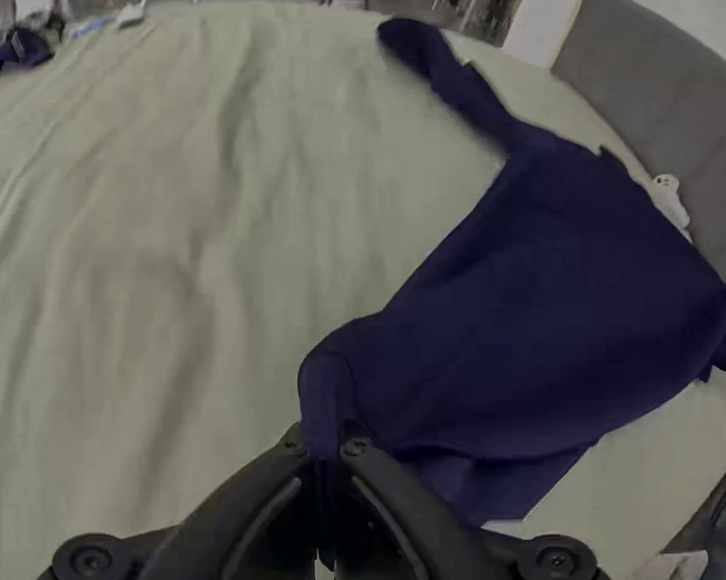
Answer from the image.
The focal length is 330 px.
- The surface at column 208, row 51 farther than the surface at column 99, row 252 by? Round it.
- 19 centimeters
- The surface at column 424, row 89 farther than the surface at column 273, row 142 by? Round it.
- 14 centimeters
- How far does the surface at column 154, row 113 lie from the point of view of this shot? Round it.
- 26 centimeters
